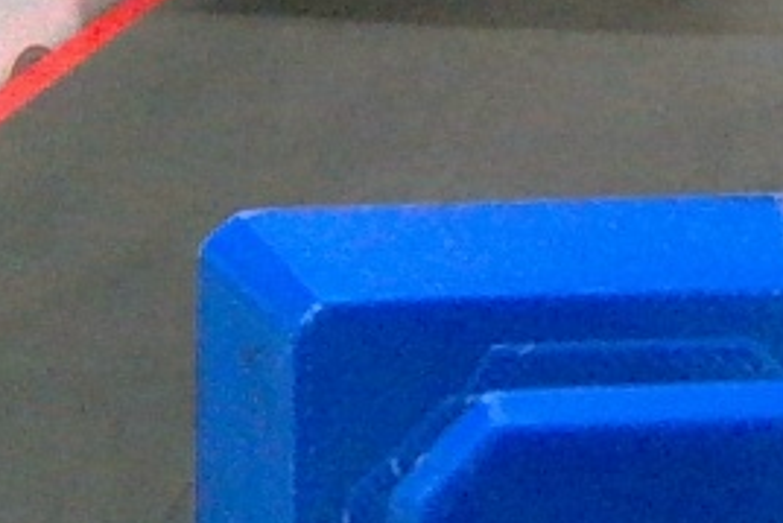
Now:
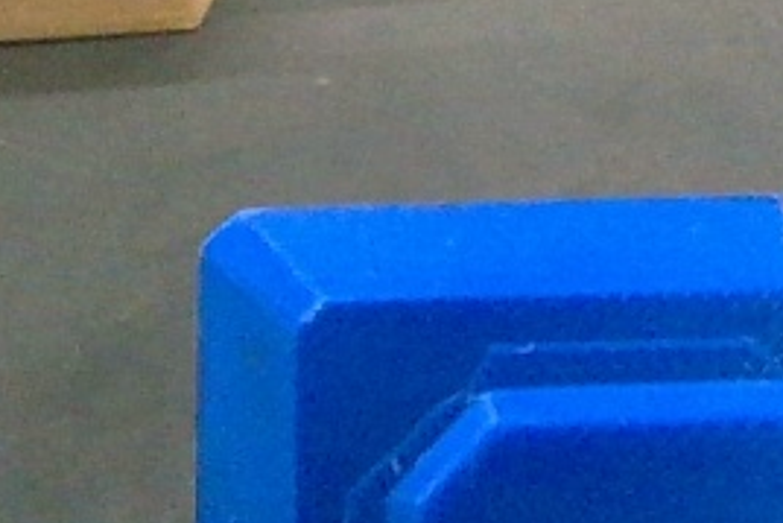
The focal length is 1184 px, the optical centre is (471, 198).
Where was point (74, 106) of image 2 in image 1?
[612, 46]
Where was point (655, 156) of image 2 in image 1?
out of view
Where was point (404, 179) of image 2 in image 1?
out of view
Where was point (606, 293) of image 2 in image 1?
on the gripper
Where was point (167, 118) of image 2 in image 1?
[707, 67]
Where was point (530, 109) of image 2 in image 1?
out of view
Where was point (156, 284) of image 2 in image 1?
hidden
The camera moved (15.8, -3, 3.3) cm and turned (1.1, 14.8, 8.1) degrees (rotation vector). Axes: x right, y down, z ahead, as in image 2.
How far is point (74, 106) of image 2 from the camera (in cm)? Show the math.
In image 1: (612, 46)
Lens distortion: small
Corrected for the turn = (612, 46) rotated by (-1.1, -14.8, -8.1) degrees = (284, 72)
Disparity in x = 284 - 74 = 210 px
Pixels from centre = 284 - 471 = -187 px
Depth = (focal length · move right - pixels from centre · move ahead) / disparity = (1184 · 15.8 - (-187) · 3.3) / 210 = (18707.2 - (-617.1)) / 210 = 19324.3 / 210 = 92.0 cm
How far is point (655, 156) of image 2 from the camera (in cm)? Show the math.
In image 1: out of view, so can't triangulate
Depth by eye ≈ 79.0 cm
